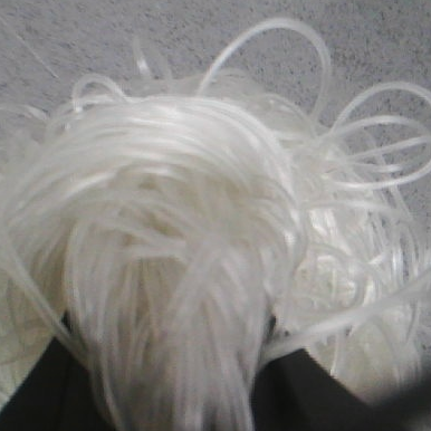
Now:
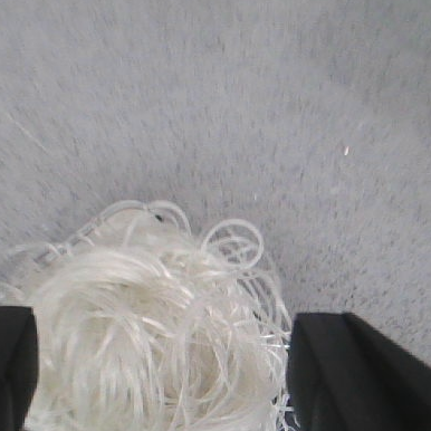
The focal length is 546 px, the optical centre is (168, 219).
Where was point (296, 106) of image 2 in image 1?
[342, 59]
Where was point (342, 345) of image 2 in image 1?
on the gripper
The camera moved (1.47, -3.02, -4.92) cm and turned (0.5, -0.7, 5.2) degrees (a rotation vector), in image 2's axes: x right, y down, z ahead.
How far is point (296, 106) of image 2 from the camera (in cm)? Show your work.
Same point in image 1: (342, 59)
Lens distortion: small
With the camera's turn undone = (342, 59) rotated by (-0.5, 0.7, -5.2) degrees = (334, 48)
Shift in y = 48 − 106 = -58 px
Pixels from centre = 48 − 219 = -171 px
Depth = (focal length × move down − pixels from centre × move ahead) / shift = (546 × (-3.02) − (-171) × (-4.92)) / (-58) = (-1648.92 − 841.32) / (-58) = -2490.24 / (-58) = 42.9 cm
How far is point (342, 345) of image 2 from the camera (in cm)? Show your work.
Same point in image 1: it moves with the camera, so can't triangulate
Depth by eye ≈ 9.7 cm
